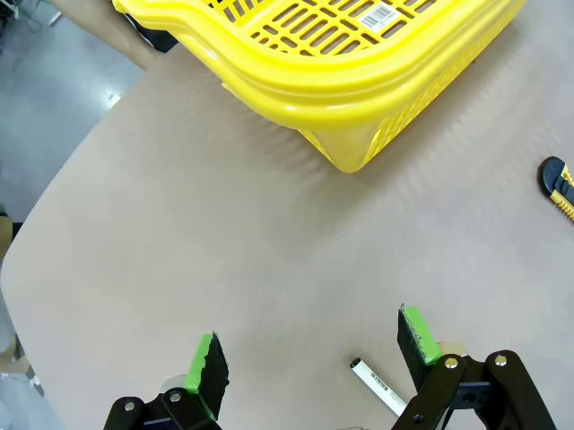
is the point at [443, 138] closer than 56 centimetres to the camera Yes.
